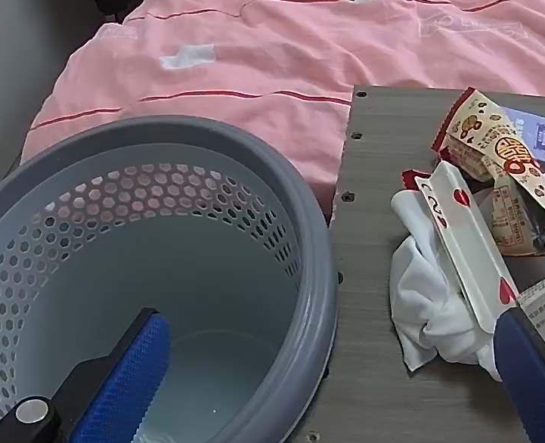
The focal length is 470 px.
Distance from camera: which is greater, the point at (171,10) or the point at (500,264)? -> the point at (171,10)
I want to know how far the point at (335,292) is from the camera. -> 22.3 cm
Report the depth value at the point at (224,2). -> 69.5 cm
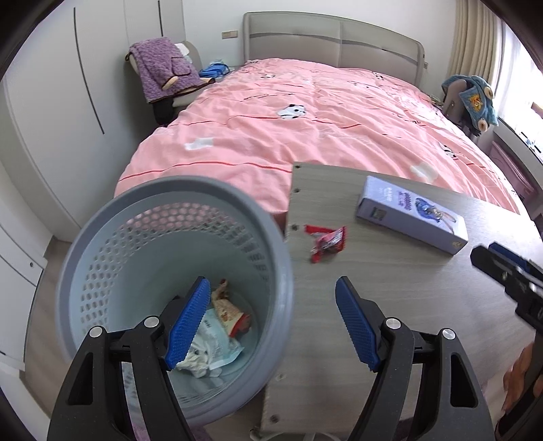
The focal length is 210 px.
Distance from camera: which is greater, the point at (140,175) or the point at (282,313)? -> the point at (140,175)
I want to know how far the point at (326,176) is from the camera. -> 26.7 cm
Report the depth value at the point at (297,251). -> 20.1 cm
